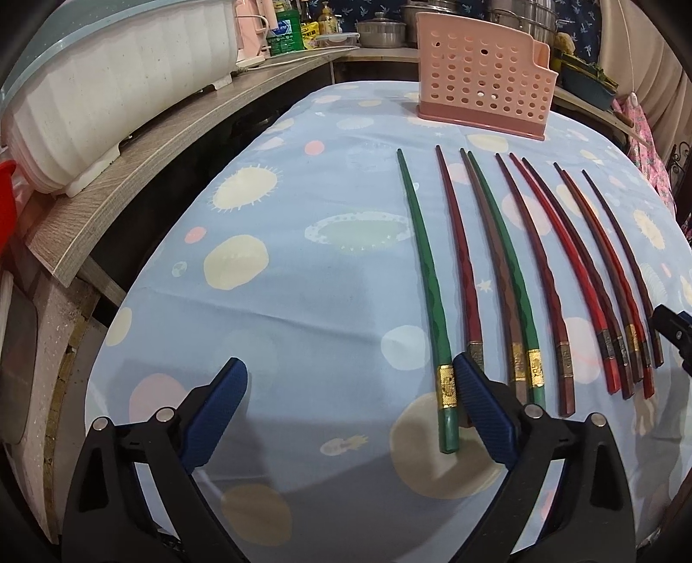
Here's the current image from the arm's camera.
(1) The spot at pixel (505,321) or the spot at pixel (368,197): which one is nearer the camera? Tell me briefly.
Solution: The spot at pixel (505,321).
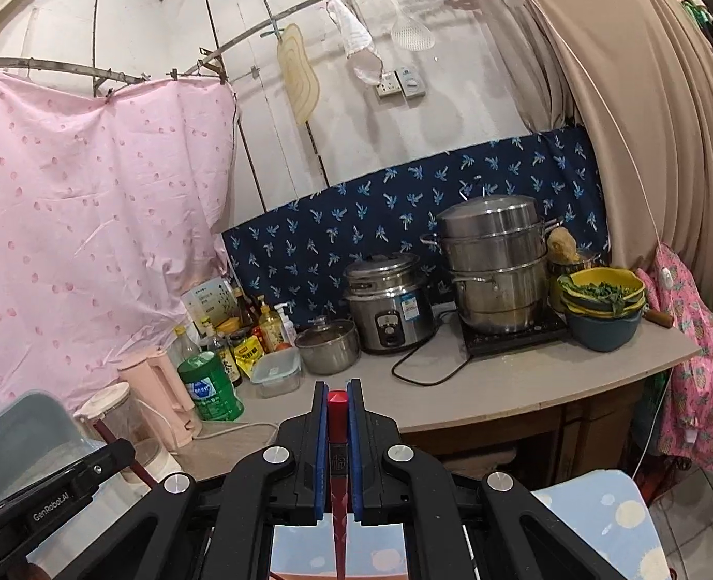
(2) The spot at pixel (204,193) or the spot at pixel (565,284): which one is nearer the camera? Tell me briefly.
Solution: The spot at pixel (565,284).
